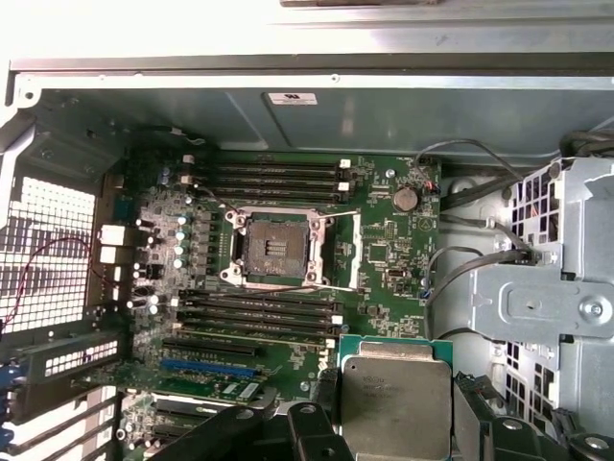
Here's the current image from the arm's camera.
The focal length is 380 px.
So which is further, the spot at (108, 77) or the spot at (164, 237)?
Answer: the spot at (164, 237)
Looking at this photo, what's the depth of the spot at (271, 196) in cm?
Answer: approx. 34.7 centimeters
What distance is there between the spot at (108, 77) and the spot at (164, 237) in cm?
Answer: approx. 17.1 centimeters
